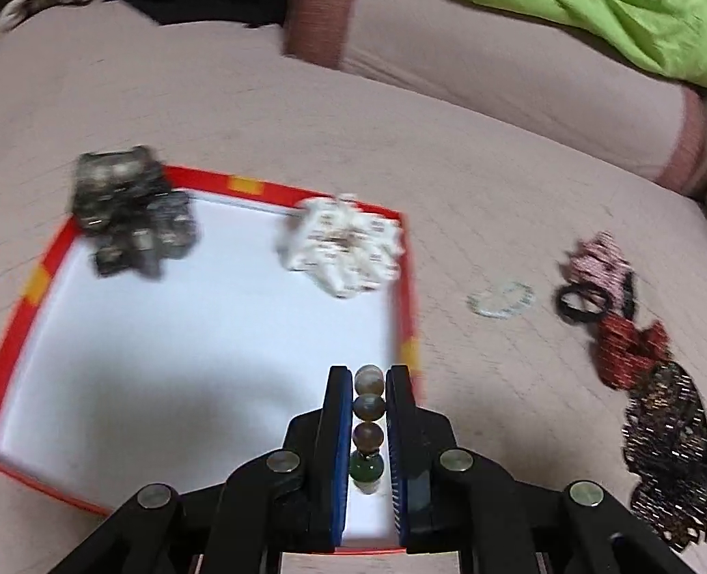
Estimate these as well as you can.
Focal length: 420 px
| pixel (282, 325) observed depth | 28.7 cm |
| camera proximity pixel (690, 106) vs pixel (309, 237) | pixel (309, 237) |
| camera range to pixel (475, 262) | 38.1 cm |
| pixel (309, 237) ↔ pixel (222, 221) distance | 8.3 cm |
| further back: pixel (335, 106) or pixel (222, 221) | pixel (335, 106) |
